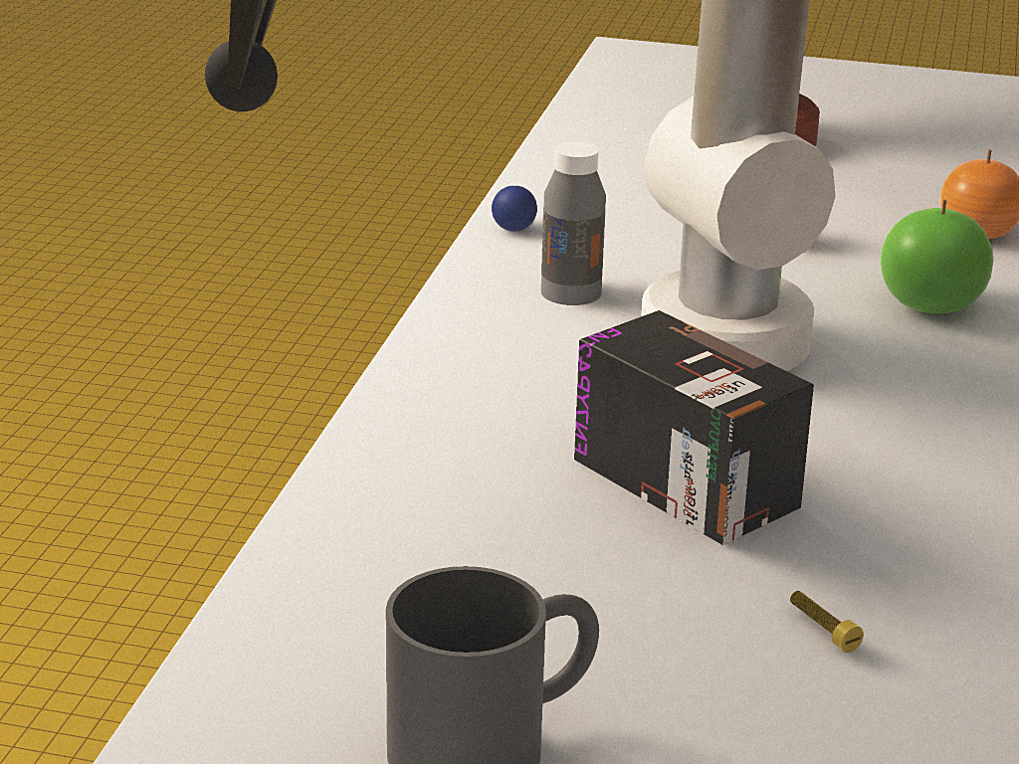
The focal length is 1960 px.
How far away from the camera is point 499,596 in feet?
3.014

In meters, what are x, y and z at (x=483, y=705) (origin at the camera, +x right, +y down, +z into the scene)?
(-0.012, 0.143, 0.868)

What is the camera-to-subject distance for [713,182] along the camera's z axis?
3.975ft

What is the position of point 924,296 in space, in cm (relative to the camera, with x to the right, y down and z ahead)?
(28.3, -5.8, 133.8)

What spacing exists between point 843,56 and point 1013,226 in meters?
2.753

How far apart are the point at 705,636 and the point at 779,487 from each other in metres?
0.129

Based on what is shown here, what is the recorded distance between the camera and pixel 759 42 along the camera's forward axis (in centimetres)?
118.7

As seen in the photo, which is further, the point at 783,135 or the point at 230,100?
the point at 783,135

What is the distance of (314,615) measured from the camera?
3.355 ft

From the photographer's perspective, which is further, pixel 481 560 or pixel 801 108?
pixel 801 108

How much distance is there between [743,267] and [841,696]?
0.366 m

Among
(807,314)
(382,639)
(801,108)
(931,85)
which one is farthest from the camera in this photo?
(931,85)

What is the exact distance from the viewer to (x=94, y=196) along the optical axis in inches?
132.30

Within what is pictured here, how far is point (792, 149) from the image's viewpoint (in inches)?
47.69

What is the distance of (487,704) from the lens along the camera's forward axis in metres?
0.868

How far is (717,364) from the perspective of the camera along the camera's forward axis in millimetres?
1110

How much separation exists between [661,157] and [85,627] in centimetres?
119.4
